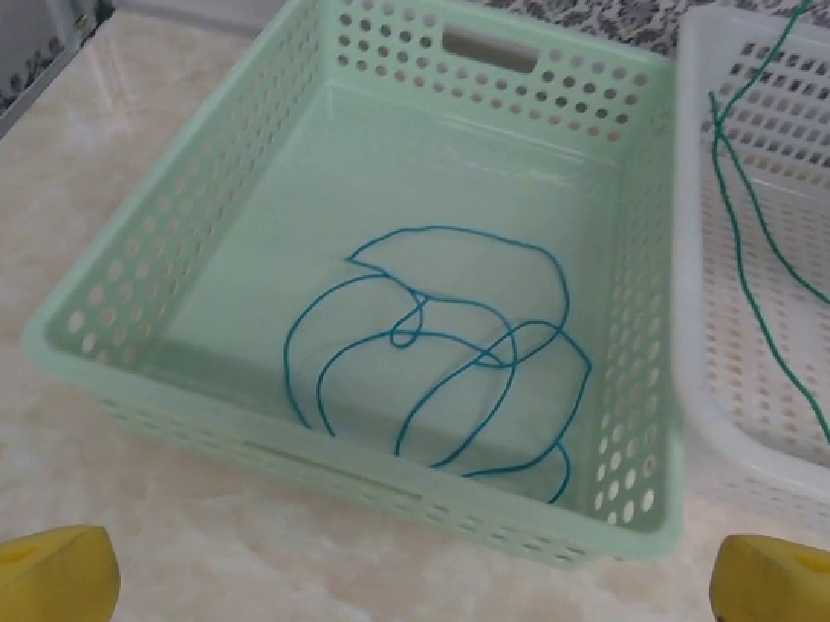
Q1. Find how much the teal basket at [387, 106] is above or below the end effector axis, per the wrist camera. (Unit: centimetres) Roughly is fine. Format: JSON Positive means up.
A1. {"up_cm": 3}

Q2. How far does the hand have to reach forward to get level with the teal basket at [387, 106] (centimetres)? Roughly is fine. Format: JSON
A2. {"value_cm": 41}

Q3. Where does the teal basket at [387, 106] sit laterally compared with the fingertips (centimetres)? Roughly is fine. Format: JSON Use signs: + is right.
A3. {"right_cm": -2}

